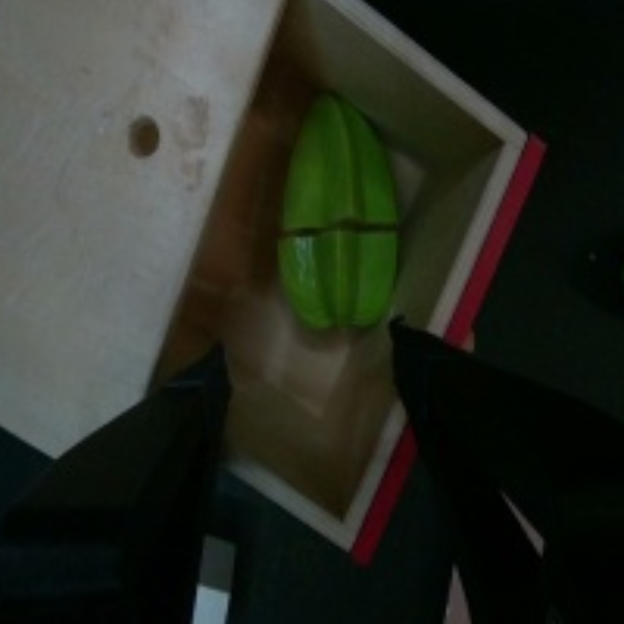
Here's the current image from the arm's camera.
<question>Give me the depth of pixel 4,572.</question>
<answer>~6.9 cm</answer>
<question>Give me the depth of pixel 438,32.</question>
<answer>~21.5 cm</answer>
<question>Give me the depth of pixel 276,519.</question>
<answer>~23.7 cm</answer>
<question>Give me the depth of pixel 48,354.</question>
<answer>~12.7 cm</answer>
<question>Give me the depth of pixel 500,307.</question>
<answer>~22.8 cm</answer>
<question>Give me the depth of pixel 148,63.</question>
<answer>~12.1 cm</answer>
